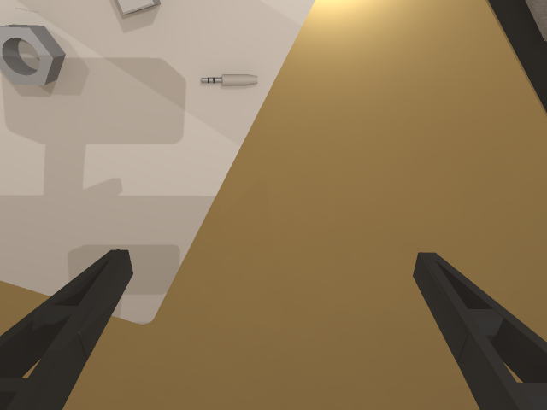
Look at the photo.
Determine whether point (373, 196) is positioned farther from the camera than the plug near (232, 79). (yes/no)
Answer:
yes
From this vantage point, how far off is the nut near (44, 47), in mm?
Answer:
Depth: 219 mm.
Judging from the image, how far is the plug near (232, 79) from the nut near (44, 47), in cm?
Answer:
That's roughly 11.1 cm.
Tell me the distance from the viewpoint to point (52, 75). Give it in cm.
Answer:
It's about 23.4 cm away.
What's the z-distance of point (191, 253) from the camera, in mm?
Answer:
Point (191, 253) sits about 318 mm away.
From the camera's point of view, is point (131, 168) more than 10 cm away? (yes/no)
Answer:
yes
